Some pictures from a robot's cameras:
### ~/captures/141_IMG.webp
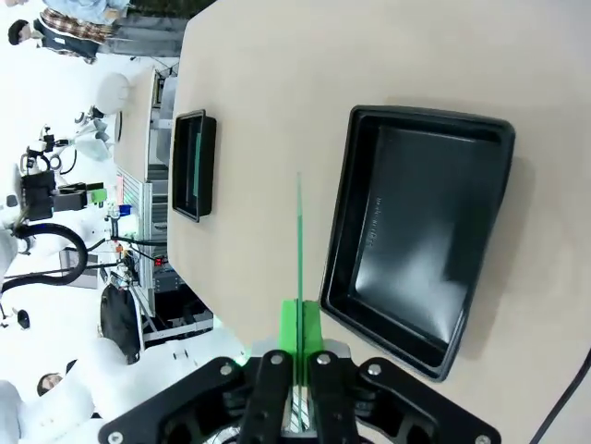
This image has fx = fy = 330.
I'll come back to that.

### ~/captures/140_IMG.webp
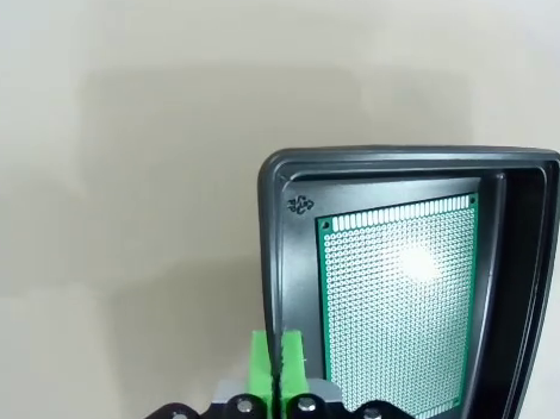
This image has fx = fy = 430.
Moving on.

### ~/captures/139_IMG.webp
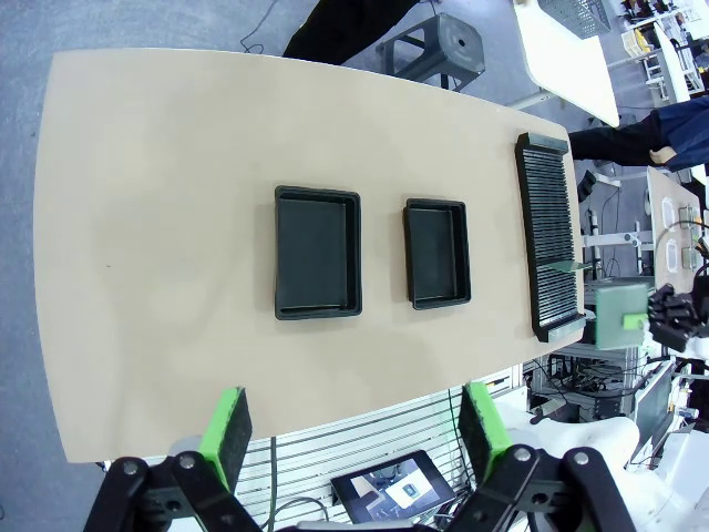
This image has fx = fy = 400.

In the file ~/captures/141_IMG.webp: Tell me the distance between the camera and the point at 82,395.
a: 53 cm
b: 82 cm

a

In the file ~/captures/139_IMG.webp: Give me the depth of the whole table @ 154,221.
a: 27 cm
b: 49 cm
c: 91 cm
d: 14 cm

b

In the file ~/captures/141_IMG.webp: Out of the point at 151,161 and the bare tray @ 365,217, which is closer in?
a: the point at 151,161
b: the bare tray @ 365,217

b

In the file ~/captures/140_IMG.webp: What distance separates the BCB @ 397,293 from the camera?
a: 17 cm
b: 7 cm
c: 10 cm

a

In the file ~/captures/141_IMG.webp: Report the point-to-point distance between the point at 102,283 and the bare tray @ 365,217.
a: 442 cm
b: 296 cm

b

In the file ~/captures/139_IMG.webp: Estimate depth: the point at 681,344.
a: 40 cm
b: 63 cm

a

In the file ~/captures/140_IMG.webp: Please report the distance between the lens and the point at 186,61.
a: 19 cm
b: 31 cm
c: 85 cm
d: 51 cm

a

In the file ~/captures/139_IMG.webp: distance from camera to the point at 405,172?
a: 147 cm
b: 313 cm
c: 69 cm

c

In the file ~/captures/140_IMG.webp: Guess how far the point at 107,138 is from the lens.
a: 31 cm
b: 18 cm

b

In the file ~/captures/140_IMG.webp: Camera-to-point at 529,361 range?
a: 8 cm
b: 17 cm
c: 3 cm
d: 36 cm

b

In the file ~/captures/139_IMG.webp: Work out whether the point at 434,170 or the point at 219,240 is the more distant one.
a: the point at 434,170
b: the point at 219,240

a

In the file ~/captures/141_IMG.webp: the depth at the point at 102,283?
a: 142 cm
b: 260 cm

b

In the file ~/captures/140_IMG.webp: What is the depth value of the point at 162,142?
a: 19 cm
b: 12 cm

a

